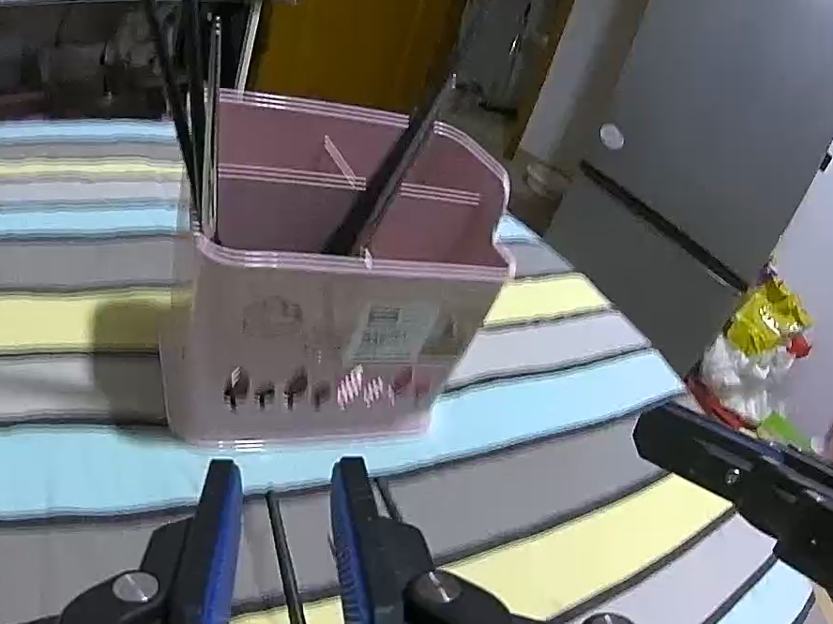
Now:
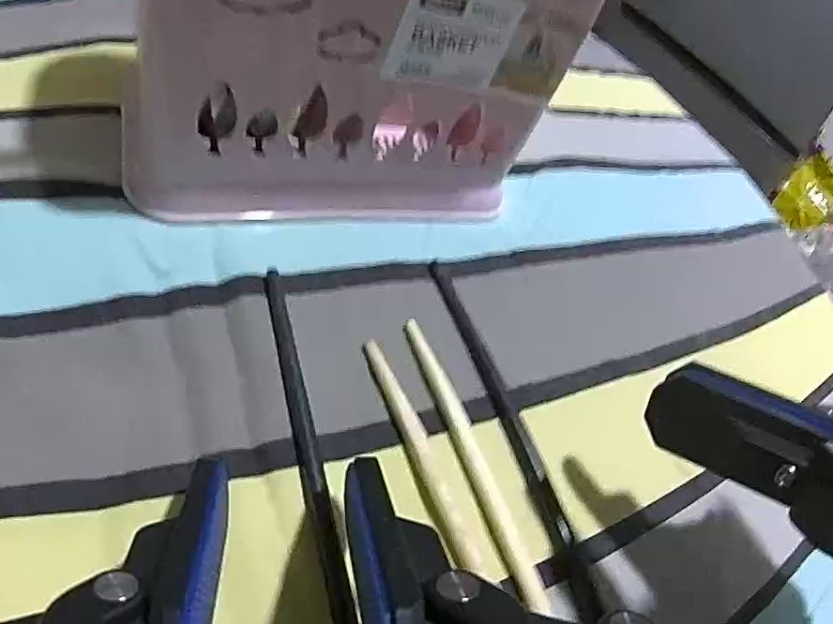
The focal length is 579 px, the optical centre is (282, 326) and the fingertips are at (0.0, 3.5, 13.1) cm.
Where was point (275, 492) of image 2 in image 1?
out of view
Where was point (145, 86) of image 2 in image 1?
[191, 368]
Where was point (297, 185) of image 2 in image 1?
[287, 424]
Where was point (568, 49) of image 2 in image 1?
[474, 325]
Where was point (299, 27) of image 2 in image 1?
[291, 336]
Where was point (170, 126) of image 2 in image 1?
[206, 394]
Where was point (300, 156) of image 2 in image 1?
[289, 408]
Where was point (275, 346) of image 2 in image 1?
[272, 536]
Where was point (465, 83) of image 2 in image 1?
[400, 358]
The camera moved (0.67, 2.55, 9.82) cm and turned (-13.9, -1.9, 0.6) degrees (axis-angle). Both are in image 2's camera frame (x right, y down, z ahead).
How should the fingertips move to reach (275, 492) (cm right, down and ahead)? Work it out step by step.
Same point in image 1: out of view, so can't triangulate
Estimated depth ~ 13.5 cm
Right of the camera = (x - centre x) * depth / focal length = (275 - 282) * 13.5 / 579 = -0.2 cm
Down from the camera = (y - centre y) * depth / focal length = (492 - 326) * 13.5 / 579 = 3.9 cm
From the fingertips = (right, down, depth) - fingertips = (-0.2, 3.9, 13.5) - (0.0, 3.5, 13.1) = (-0.2, 0.4, 0.4) cm
If I closed now, would that point be between the fingertips? yes
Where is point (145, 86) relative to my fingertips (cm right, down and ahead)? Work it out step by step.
Same point in image 1: (191, 368)
Lens distortion: too large to triangulate
Estimated depth ~ 14.8 cm
Right of the camera ~ -3.8 cm
Down from the camera ~ -6.7 cm
From the fingertips = (right, down, depth) - fingertips = (-3.8, -6.7, 14.8) - (0.0, 3.5, 13.1) = (-3.8, -10.2, 1.7) cm
If I closed now, would that point be between the fingertips? no
